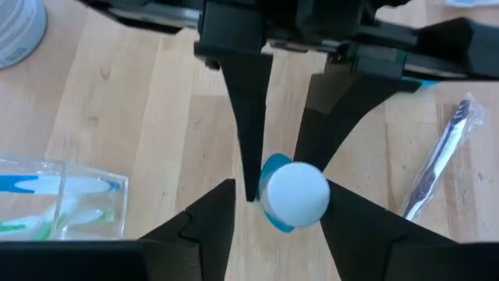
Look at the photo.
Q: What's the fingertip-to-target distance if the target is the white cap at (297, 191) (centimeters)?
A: roughly 2.4 centimeters
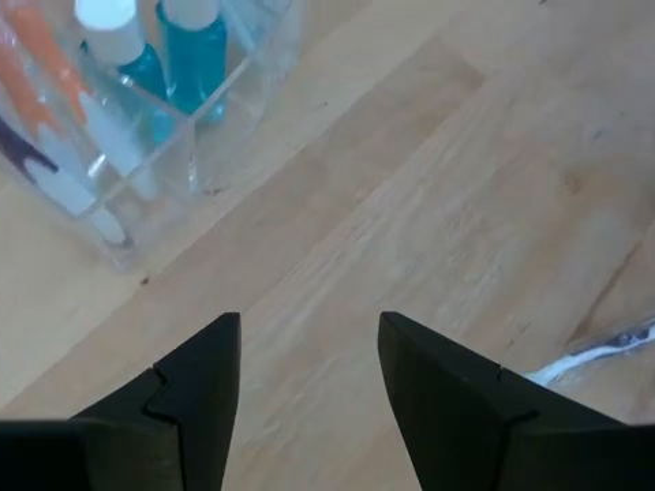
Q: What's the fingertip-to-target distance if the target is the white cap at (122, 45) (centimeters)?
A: roughly 13.4 centimeters
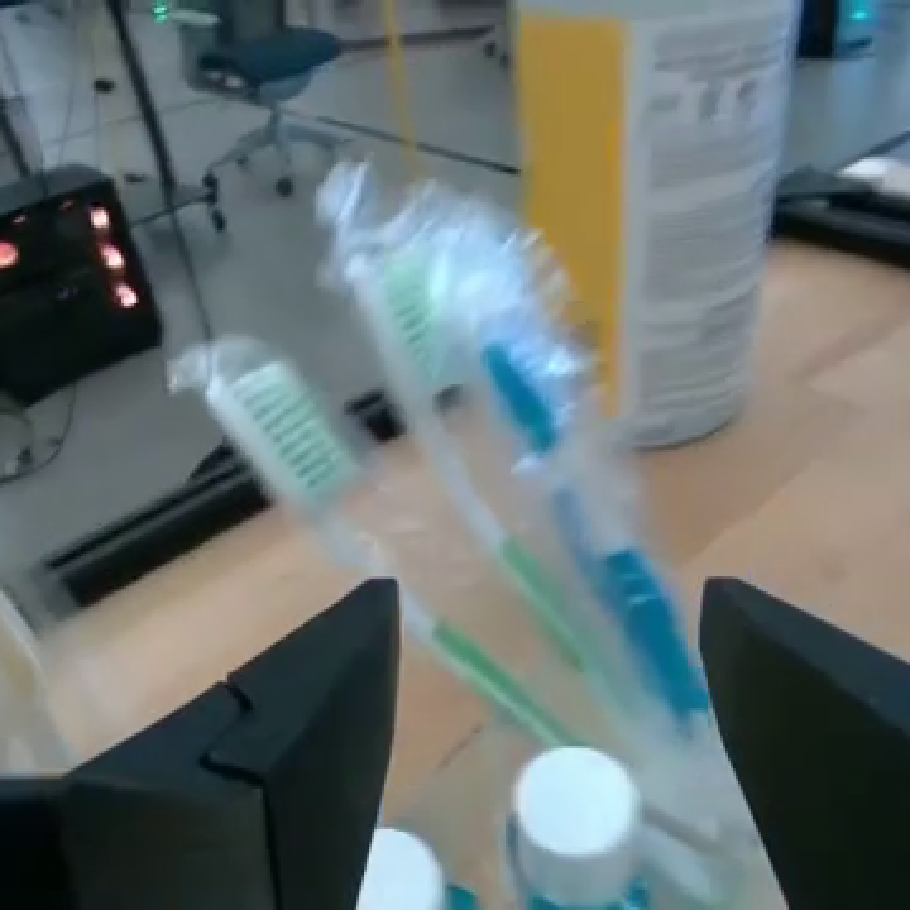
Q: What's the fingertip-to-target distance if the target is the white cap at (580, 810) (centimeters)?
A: roughly 5.8 centimeters
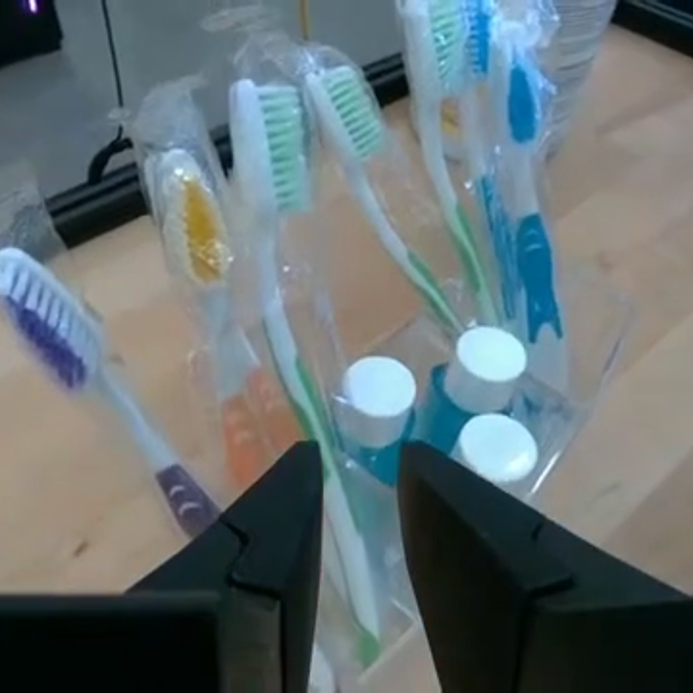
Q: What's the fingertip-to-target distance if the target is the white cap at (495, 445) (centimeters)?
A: roughly 8.4 centimeters
